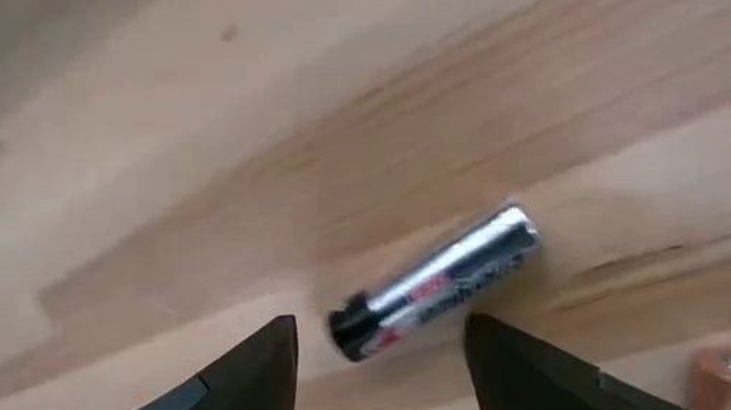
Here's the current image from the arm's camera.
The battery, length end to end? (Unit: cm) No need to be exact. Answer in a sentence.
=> The longest side of the battery is approximately 5 cm.
